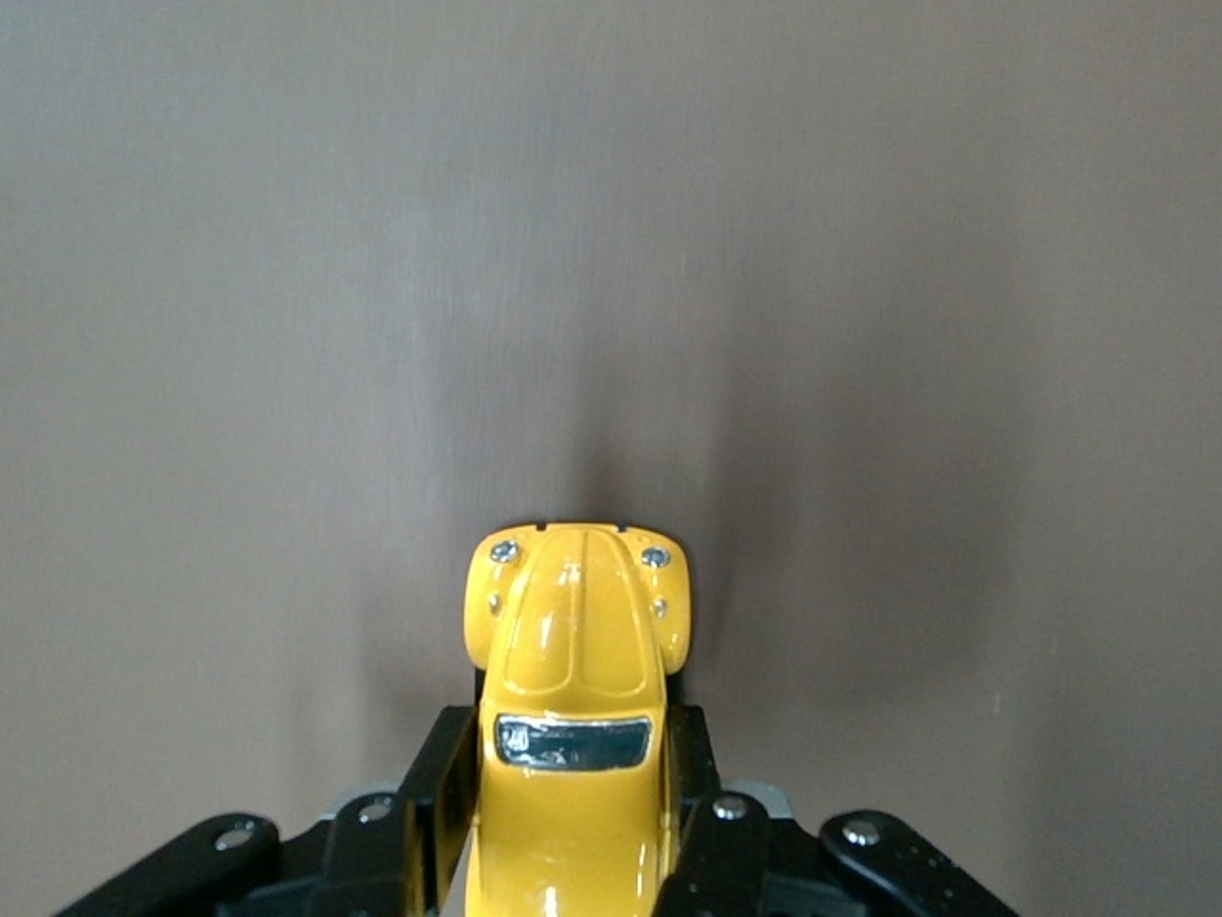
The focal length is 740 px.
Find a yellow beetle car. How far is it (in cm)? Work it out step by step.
Position in the image: (579, 610)
Edge pixels: (480, 720), (665, 720)
Size in the image = 665 - 480 = 185 px
Real size ≈ 3.5 cm
Depth = focal length × real size / size in the image = 740 × 3.5 / 185 = 14.0 cm
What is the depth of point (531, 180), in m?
0.15
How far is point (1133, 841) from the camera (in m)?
0.17
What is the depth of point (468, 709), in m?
0.15
